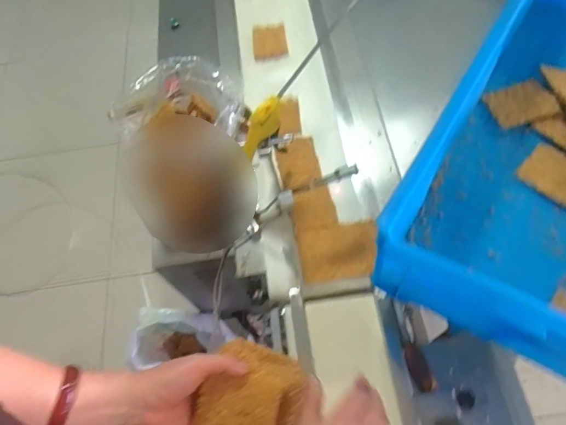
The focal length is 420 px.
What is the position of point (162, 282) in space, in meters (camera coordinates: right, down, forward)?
(-0.405, 0.237, 1.411)

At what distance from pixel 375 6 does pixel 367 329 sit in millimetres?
701

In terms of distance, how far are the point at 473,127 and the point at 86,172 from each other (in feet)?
5.04

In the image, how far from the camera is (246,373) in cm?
47.1

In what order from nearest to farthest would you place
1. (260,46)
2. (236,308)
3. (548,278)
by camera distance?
1. (548,278)
2. (260,46)
3. (236,308)

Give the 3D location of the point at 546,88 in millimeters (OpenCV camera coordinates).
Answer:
(390, -184, 620)

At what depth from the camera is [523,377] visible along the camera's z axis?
1188 mm

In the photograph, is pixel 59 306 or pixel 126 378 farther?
pixel 59 306

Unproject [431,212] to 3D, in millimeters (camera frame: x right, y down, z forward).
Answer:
(199, 0, 561)

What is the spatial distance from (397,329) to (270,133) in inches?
12.97

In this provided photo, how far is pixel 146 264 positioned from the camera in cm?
140.2

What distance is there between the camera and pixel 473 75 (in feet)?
1.57

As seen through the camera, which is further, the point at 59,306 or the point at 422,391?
the point at 59,306

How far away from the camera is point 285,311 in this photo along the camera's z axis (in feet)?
2.02

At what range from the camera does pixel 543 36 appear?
689 millimetres

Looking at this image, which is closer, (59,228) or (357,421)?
(357,421)

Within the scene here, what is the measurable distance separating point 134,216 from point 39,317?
44.9cm

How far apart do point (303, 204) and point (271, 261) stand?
10.6cm

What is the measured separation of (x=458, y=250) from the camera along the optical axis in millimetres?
532

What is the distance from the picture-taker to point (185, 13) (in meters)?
1.13

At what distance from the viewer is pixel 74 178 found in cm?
171.2

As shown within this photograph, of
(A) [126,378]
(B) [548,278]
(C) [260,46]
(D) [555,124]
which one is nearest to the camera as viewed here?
(A) [126,378]

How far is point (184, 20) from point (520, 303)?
107.8cm
